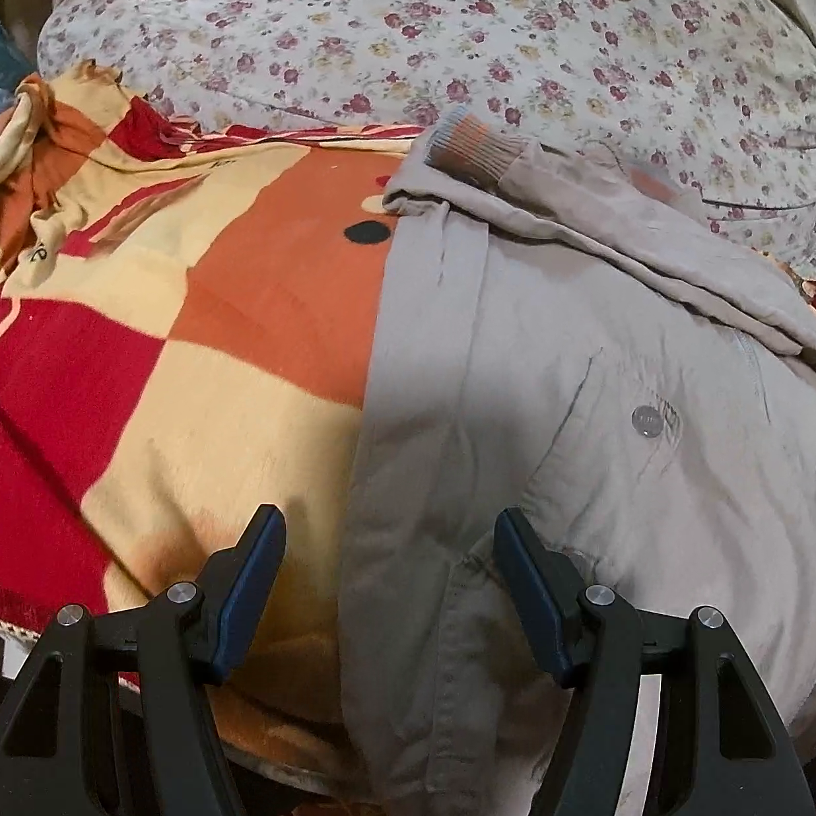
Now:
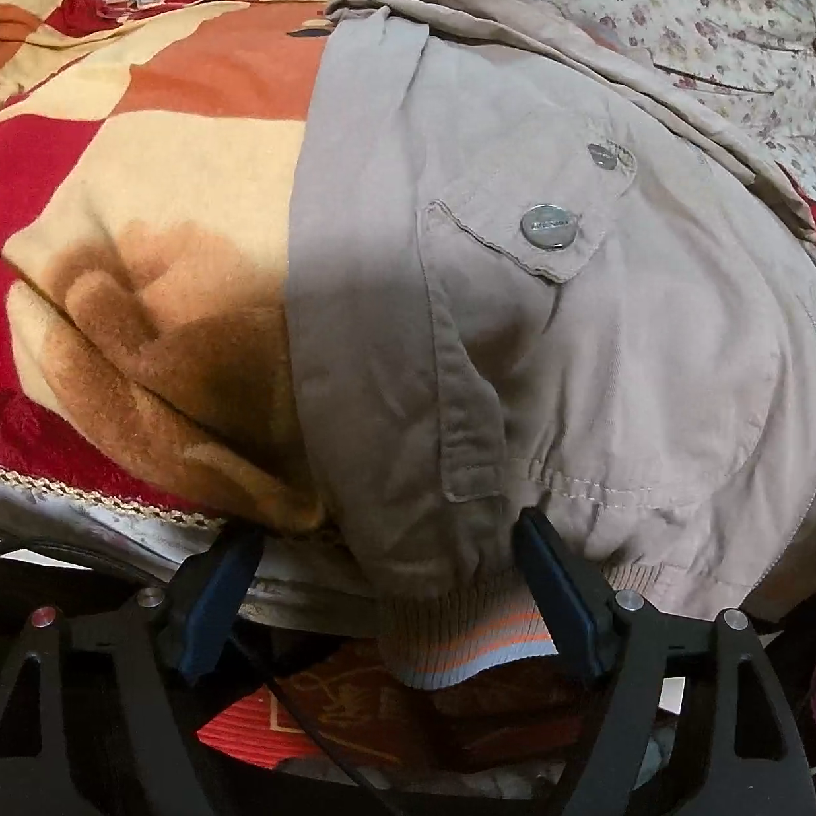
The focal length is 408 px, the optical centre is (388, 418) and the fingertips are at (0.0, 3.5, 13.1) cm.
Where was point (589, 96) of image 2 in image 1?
[644, 330]
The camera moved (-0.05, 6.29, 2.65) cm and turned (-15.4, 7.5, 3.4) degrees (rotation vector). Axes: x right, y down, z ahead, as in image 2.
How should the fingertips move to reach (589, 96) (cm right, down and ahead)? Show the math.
In image 1: (644, 330)
Lens distortion: too large to triangulate
Depth by eye ≈ 14.1 cm
Right of the camera ≈ 10.3 cm
Down from the camera ≈ -16.6 cm
From the fingertips = (right, down, depth) - fingertips = (10.3, -16.6, 14.1) - (0.0, 3.5, 13.1) = (10.3, -20.1, 1.0) cm
Would the fingertips close on that exact spot? no
